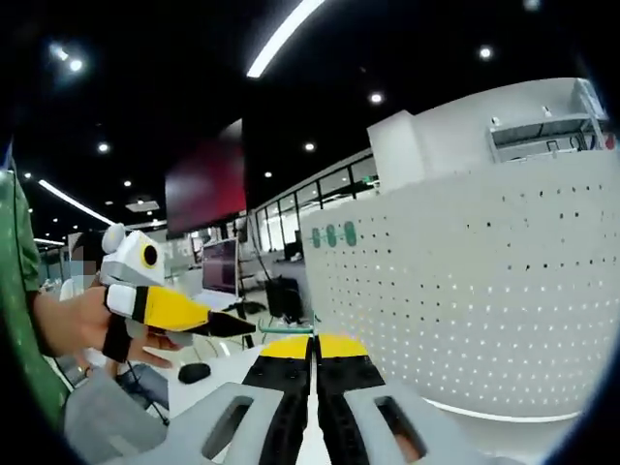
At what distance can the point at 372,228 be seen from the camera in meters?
0.318

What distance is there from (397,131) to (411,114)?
16.36 inches

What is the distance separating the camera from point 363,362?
0.238 ft

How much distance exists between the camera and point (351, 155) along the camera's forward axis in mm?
3925

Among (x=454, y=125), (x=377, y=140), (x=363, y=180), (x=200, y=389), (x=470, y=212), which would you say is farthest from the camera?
(x=363, y=180)

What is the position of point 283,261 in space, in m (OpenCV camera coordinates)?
(-0.439, 0.310, 2.991)

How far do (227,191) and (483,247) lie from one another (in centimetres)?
69.6

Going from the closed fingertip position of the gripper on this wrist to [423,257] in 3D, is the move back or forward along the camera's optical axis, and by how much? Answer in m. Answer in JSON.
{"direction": "forward", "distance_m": 0.122}

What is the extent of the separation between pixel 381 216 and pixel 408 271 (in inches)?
3.66

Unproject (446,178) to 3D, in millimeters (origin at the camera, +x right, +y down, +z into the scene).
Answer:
(164, -76, 207)

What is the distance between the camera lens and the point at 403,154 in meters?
2.312

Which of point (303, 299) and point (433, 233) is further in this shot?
point (303, 299)

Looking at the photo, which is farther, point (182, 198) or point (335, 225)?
point (182, 198)

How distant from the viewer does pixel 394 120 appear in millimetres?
2284

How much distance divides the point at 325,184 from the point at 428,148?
281.4 centimetres

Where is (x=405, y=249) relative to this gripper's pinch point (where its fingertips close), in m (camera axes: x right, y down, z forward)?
(0.121, -0.042, 0.146)

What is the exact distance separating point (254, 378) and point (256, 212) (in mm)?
6632

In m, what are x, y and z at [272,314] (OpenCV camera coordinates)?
(-0.581, 1.068, 2.773)

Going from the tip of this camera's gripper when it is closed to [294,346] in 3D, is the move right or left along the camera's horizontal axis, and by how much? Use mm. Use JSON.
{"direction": "left", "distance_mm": 21}

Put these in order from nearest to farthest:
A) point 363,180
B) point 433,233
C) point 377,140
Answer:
point 433,233 < point 377,140 < point 363,180

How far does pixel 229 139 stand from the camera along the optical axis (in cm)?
62.4

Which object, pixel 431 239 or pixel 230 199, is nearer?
pixel 431 239

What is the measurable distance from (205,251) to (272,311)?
207.6 cm

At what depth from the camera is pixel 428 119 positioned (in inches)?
82.56

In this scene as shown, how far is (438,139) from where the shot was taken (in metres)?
2.075

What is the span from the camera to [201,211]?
71.4 cm

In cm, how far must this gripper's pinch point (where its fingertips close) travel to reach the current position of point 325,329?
37.6
